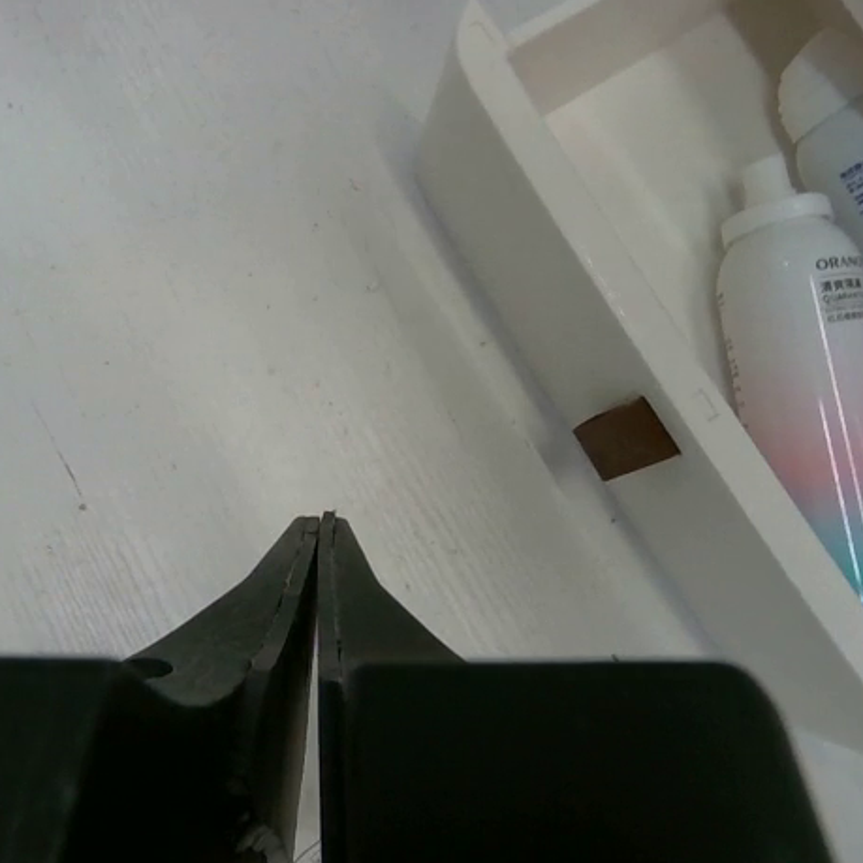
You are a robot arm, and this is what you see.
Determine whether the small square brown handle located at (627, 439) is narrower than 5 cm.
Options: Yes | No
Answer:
Yes
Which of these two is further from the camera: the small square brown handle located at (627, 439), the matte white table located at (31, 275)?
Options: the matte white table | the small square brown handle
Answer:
the matte white table
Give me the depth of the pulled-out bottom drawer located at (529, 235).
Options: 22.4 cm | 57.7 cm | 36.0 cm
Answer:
22.4 cm
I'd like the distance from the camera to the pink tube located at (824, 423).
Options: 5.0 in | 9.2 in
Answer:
9.2 in
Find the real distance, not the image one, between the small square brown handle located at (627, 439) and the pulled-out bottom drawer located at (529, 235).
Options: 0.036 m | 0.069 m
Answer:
0.069 m
